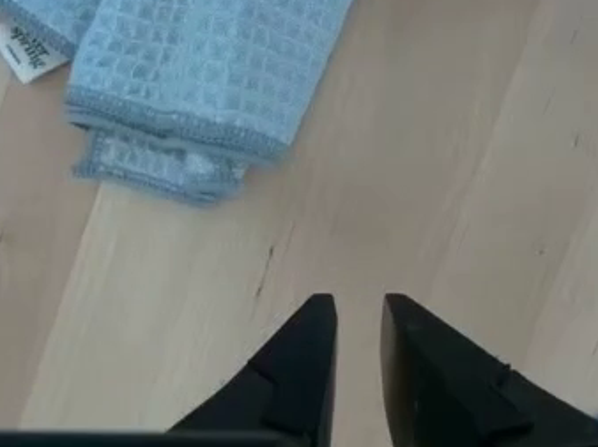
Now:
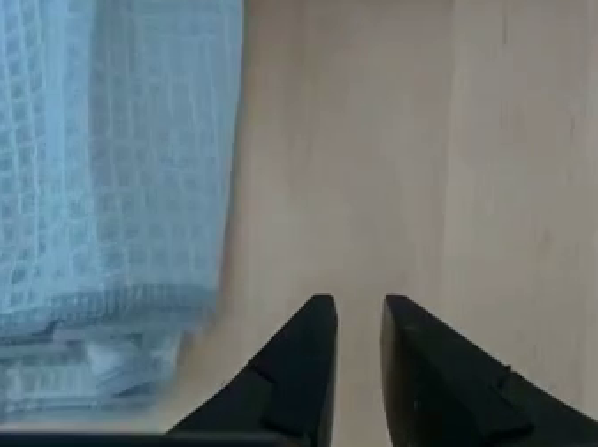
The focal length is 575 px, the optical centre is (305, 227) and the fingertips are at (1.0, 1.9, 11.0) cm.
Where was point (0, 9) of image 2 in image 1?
out of view
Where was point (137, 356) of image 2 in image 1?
[225, 171]
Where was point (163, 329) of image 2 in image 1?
[246, 159]
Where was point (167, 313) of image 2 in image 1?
[255, 153]
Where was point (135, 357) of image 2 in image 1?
[223, 172]
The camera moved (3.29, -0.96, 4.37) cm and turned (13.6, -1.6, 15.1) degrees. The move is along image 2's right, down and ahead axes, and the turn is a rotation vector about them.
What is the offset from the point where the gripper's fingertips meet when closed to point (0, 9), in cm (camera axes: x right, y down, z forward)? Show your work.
In image 1: out of view, so can't triangulate
Depth: about 19.6 cm
Right of the camera = (x - centre x) * depth / focal length = (0 - 305) * 19.6 / 575 = -10.4 cm
Down from the camera = (y - centre y) * depth / focal length = (9 - 227) * 19.6 / 575 = -7.4 cm
From the fingertips = (right, down, depth) - fingertips = (-10.4, -7.4, 19.6) - (1.0, 1.9, 11.0) = (-11.4, -9.3, 8.6) cm
Between the fingers? no
